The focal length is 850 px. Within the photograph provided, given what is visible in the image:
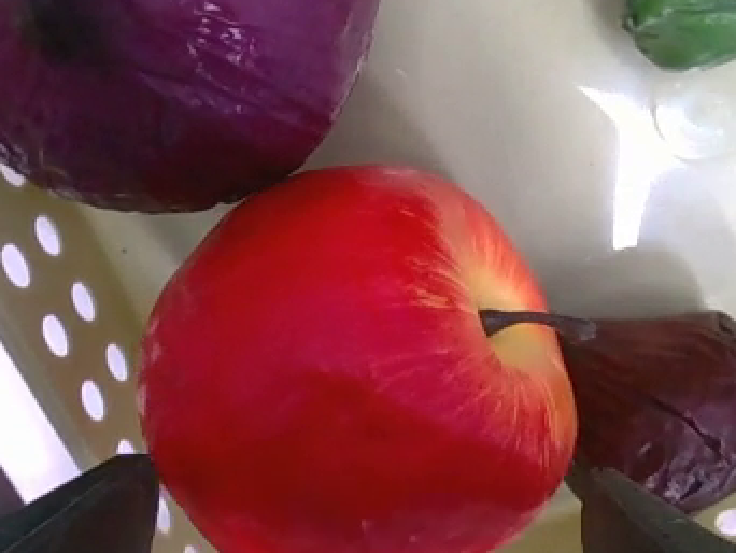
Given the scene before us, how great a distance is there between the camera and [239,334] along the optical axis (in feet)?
0.420

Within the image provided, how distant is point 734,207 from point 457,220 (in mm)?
82

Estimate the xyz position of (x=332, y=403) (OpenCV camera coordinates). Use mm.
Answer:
(-5, 19, 123)

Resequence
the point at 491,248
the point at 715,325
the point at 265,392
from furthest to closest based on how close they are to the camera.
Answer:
the point at 715,325 > the point at 491,248 > the point at 265,392

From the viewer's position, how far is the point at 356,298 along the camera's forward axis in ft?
0.411

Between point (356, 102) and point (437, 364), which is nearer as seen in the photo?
point (437, 364)

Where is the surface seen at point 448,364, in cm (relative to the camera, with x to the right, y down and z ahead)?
(1.2, 1.3, 12.6)

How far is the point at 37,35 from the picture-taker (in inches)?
4.66

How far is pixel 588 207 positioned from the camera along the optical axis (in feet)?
0.617

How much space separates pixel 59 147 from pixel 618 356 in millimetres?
111

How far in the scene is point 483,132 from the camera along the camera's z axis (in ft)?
0.596

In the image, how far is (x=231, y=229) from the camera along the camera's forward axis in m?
0.141

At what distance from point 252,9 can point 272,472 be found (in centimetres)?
6.7

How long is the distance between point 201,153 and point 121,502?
0.183 feet

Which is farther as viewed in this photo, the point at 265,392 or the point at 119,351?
the point at 119,351

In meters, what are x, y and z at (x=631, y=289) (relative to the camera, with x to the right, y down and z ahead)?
(0.061, 0.003, 0.195)

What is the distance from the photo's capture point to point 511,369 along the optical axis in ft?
0.440

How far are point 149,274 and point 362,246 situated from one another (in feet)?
0.254

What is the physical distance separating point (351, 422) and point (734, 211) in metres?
0.113

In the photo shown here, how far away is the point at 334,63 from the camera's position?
0.138 m

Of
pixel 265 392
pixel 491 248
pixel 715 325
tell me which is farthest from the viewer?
pixel 715 325

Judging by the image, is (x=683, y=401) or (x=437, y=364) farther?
(x=683, y=401)

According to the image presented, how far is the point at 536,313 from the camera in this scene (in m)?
0.149
